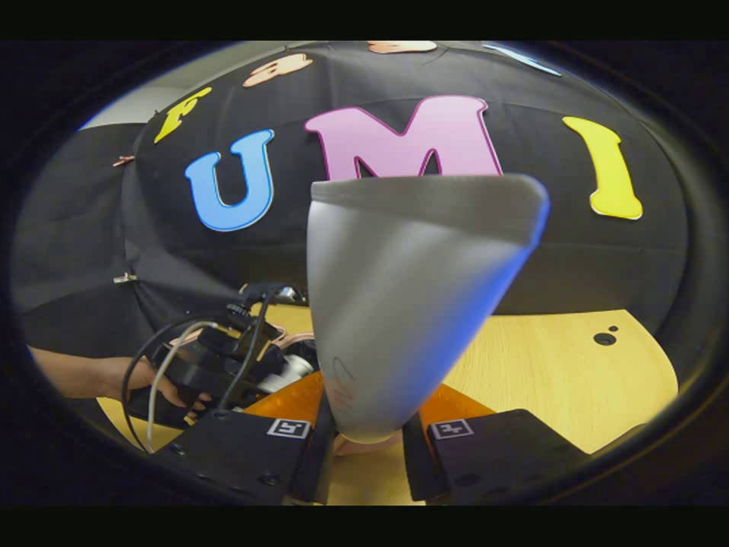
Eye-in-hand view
the surface at x=415, y=161 range from camera: 38.8 centimeters
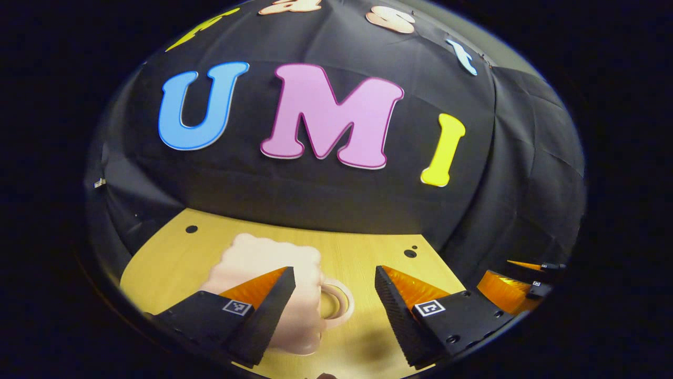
the surface at x=435, y=269 range from camera: 49.7 centimeters
